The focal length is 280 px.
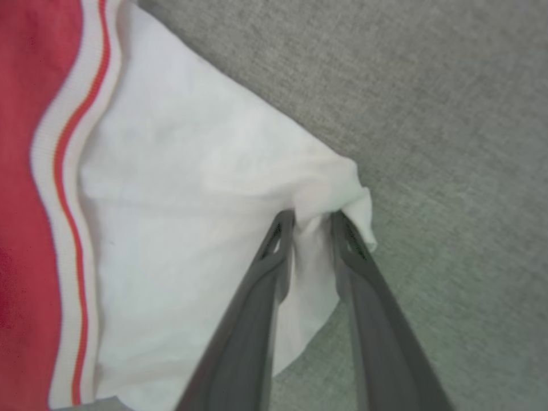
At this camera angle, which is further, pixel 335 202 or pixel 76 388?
pixel 76 388

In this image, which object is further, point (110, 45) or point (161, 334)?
point (161, 334)

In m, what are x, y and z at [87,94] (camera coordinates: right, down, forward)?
(-0.060, -0.036, 0.095)

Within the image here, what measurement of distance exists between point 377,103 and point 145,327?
12.0 cm

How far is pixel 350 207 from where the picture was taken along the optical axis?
9.0 cm

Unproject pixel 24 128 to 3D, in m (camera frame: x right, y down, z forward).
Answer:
(-0.084, -0.026, 0.100)

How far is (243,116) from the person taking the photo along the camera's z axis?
0.301 ft

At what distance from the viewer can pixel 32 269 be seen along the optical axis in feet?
0.384

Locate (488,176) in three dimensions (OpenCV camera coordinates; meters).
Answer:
(0.070, -0.010, 0.082)

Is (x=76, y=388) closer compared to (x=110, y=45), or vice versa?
(x=110, y=45)

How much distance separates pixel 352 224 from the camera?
0.088 meters

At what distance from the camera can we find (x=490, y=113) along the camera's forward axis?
0.078 metres

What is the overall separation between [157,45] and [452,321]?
0.140 m

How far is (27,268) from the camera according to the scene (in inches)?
4.62

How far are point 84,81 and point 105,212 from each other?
4.4cm

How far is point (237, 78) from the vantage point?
91 mm

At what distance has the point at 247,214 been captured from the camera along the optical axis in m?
0.099

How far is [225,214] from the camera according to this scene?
0.100 m

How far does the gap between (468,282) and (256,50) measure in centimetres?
10.7

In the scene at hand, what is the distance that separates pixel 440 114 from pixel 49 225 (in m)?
0.142

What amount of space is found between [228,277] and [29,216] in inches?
3.04
